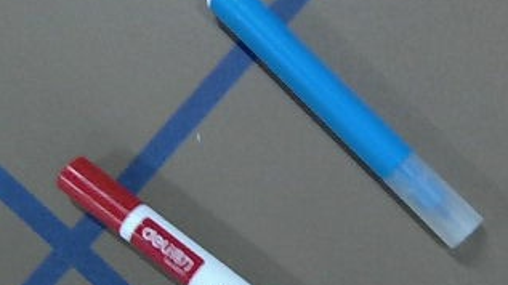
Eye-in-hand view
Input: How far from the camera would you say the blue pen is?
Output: 26.8 cm
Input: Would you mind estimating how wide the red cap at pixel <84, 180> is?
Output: 1.6 cm
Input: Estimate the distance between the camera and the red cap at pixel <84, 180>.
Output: 27.2 cm
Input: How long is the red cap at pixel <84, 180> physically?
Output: 2.9 cm
